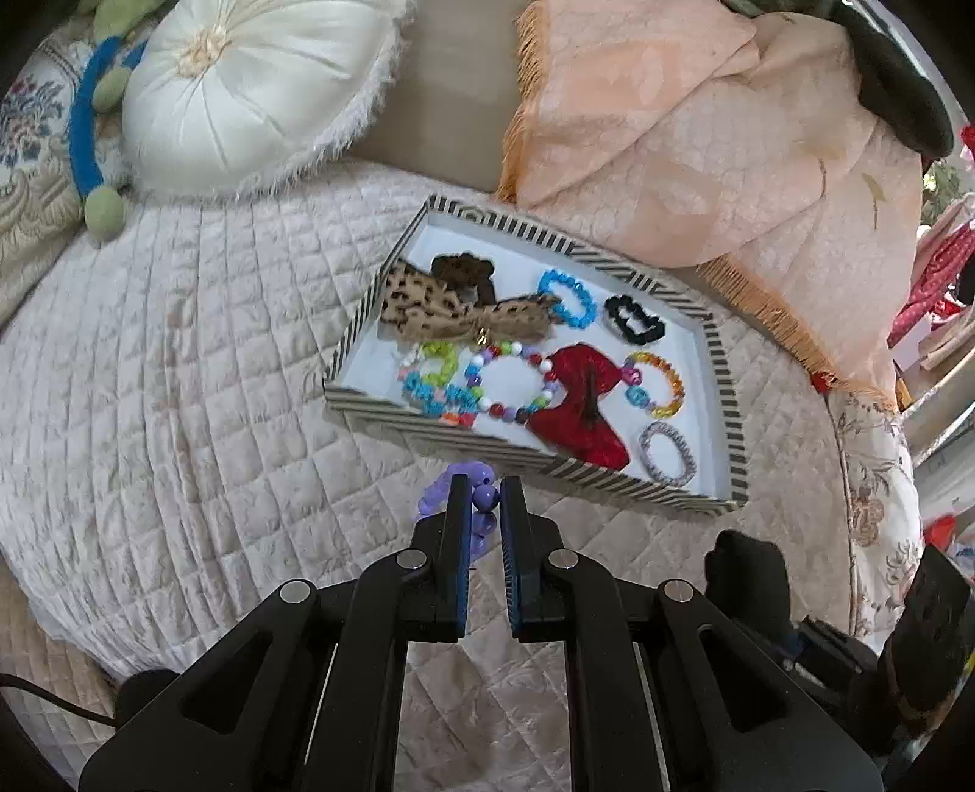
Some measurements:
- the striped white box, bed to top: 4 centimetres
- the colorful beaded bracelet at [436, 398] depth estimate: 24 centimetres
